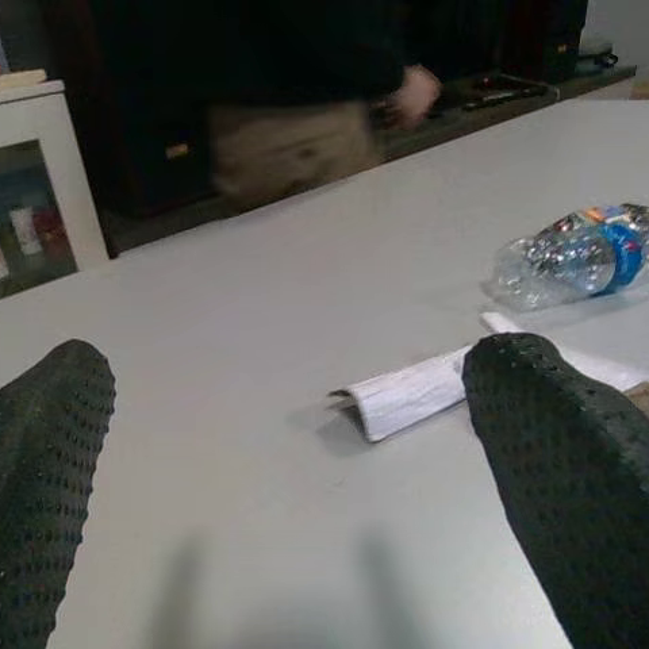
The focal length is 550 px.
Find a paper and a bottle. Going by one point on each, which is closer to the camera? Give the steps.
Paper: at (396, 399), depth ~ 28.8 cm
Bottle: at (553, 269), depth ~ 37.0 cm
Compare the depths: 28.8 < 37.0
Closer: paper
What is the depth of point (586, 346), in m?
0.332
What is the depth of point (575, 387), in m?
0.075
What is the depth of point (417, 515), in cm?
24.2
